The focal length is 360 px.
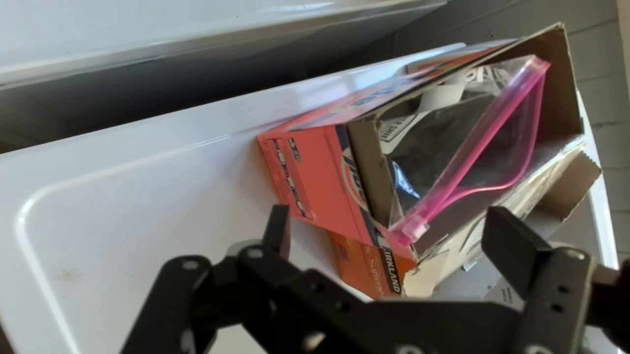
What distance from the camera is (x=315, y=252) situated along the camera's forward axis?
445 millimetres

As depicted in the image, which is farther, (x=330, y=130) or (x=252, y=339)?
(x=252, y=339)

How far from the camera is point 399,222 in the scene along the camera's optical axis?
228 millimetres

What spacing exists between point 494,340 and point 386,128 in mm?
170

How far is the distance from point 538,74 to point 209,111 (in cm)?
29.3

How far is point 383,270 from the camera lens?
0.365 meters

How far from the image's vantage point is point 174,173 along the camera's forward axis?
36.4 cm

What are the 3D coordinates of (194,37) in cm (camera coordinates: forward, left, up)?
(37.0, 12.7, 14.5)

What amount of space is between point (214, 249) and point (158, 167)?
0.337 ft

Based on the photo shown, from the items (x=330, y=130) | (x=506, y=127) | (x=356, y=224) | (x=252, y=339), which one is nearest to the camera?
(x=330, y=130)

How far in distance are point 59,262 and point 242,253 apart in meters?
0.295

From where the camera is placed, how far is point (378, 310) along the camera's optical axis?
0.269 feet

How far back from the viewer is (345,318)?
80 millimetres

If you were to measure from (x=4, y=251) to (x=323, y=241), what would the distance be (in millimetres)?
307

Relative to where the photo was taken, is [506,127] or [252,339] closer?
[506,127]

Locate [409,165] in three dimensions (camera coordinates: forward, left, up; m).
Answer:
(0.235, -0.059, 0.008)

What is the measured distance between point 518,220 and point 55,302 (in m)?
0.370

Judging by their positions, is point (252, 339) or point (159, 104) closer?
point (252, 339)

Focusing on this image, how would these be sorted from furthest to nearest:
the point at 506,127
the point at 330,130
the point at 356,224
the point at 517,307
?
the point at 517,307 → the point at 506,127 → the point at 356,224 → the point at 330,130

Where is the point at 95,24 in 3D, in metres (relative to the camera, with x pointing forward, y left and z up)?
(0.329, 0.203, 0.140)

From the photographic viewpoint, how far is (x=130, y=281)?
34.8 centimetres

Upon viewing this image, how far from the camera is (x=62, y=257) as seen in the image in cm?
32.2

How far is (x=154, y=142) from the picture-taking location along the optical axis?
354 millimetres
